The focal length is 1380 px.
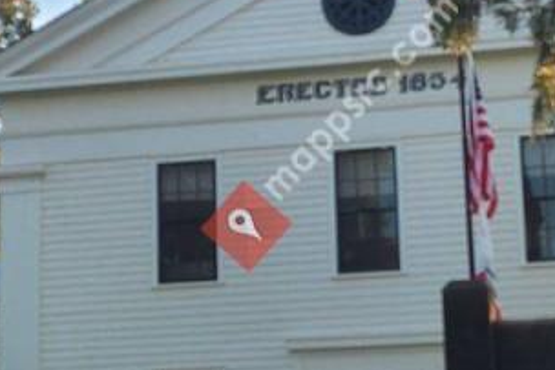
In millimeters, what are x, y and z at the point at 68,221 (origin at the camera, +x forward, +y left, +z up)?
(22190, 3321, -577)

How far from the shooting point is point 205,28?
22.1 metres

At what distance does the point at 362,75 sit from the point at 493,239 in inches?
127

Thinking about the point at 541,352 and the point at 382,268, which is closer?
the point at 541,352

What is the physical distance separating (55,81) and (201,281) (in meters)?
4.03

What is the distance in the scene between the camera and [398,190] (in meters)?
20.9

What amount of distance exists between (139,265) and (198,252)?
37.2 inches

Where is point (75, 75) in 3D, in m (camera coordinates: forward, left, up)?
(22.21, 3.22, 1.75)

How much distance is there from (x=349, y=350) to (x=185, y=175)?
3847 mm

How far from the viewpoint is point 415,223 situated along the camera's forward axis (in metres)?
20.8

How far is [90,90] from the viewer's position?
22.4m

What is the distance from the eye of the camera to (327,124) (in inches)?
838

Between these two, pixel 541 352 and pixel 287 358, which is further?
pixel 287 358

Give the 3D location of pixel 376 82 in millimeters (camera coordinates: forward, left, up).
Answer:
(21147, -1526, 1568)

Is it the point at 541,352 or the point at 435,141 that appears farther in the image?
the point at 435,141

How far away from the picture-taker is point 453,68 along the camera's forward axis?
20982mm

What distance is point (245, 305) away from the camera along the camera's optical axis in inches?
837

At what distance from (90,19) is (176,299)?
15.6ft

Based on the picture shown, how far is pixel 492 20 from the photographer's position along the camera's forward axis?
20.8 m

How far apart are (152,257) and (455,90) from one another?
5.39 meters

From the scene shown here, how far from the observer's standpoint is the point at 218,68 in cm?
2163
